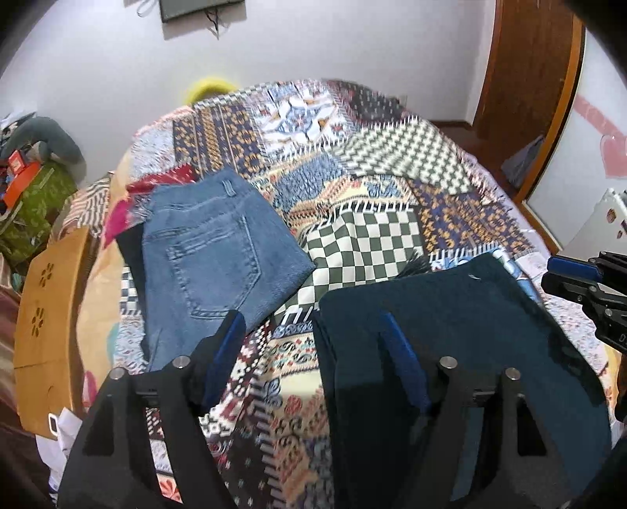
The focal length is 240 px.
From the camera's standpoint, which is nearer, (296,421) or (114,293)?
(296,421)

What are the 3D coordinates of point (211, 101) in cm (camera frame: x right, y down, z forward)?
(-27.8, -40.6, 50.9)

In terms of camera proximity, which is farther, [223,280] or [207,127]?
[207,127]

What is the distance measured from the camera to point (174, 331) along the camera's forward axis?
238 mm

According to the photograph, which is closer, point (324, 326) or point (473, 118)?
point (324, 326)

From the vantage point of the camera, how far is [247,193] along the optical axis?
1.106 feet

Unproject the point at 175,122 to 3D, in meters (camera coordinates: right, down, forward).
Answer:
(-0.334, -0.312, 0.446)

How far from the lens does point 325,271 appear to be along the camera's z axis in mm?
216

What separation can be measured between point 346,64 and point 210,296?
1.473 meters

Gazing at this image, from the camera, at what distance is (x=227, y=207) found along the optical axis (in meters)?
0.335

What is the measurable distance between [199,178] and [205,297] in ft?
0.917

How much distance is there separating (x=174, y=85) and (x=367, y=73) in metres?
1.137

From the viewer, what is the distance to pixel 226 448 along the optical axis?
154mm

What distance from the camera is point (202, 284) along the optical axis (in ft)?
0.880

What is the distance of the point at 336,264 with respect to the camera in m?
0.221

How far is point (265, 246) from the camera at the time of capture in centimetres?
26.8

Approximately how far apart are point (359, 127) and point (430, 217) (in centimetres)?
28.4
